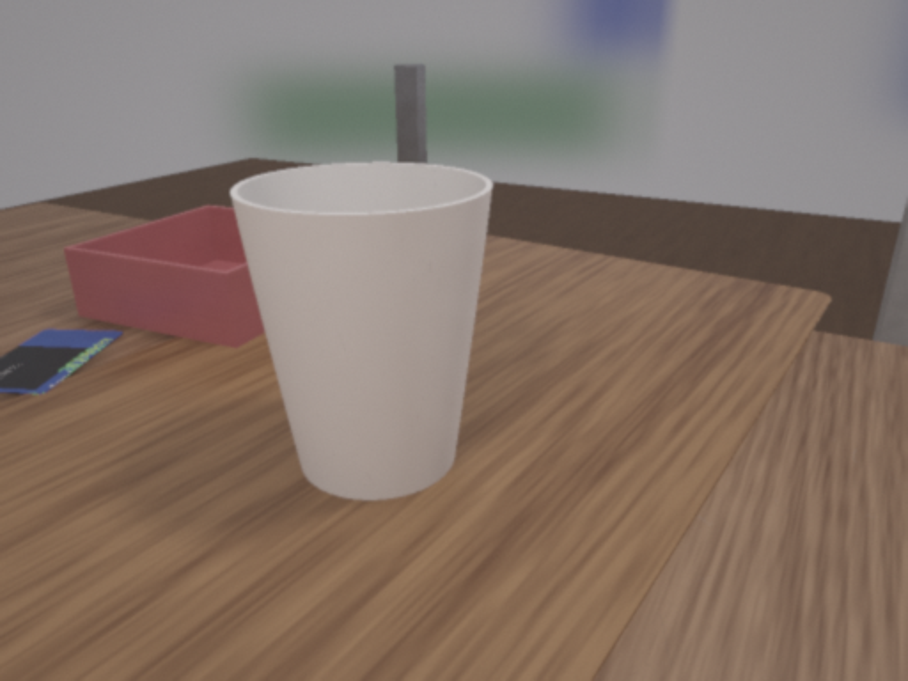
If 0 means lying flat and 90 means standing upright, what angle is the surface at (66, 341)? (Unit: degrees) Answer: Approximately 0 degrees
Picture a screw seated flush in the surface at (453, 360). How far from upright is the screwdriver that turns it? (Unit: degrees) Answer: Approximately 82 degrees
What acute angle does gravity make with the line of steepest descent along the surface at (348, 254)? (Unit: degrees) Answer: Approximately 6 degrees
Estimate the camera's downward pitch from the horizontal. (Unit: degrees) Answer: Approximately 23 degrees
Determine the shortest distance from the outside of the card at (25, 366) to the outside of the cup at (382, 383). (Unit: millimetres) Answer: Approximately 159mm
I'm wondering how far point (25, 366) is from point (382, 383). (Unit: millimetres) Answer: Approximately 265mm
